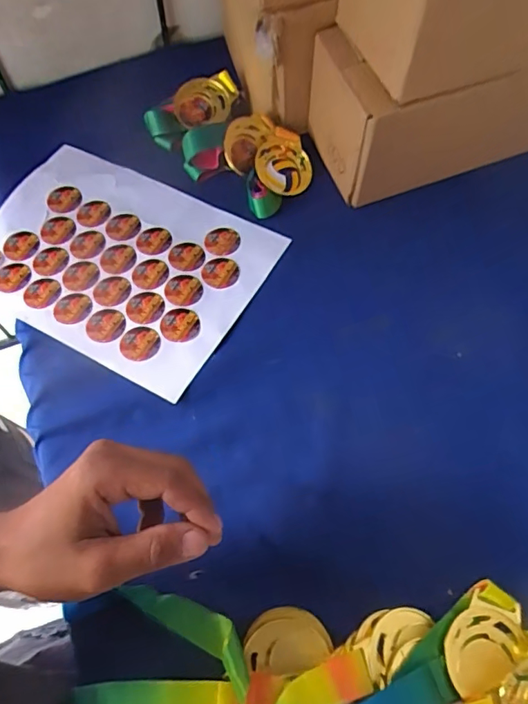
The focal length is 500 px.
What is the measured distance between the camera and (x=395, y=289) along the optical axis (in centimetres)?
48.9

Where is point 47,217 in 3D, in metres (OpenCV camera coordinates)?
(-0.231, -0.143, 0.536)

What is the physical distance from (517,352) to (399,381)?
108 mm

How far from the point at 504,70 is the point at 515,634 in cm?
44.7

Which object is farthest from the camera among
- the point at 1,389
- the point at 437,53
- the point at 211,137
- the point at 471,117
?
the point at 1,389

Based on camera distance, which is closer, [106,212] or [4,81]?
[106,212]

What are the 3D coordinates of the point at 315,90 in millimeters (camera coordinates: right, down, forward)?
(53, -270, 532)

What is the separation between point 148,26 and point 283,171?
446mm

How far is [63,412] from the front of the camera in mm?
432

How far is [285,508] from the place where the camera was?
15.78 inches

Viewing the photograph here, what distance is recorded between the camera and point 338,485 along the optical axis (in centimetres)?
40.7

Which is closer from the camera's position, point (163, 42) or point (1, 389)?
point (163, 42)

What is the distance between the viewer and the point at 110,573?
0.26 metres

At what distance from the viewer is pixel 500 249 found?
1.637 ft

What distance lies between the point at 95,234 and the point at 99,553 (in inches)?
14.43

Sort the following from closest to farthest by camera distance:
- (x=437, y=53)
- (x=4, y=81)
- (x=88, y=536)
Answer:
(x=88, y=536) → (x=437, y=53) → (x=4, y=81)

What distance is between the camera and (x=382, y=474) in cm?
41.1

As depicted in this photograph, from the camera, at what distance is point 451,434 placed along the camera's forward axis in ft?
1.40

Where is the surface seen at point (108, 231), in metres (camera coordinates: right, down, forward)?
(-0.163, -0.125, 0.528)

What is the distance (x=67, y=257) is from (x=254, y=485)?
0.30 meters

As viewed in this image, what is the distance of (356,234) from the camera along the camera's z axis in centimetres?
52.2

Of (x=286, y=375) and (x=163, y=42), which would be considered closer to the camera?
(x=286, y=375)

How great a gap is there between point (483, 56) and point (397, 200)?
0.15 metres
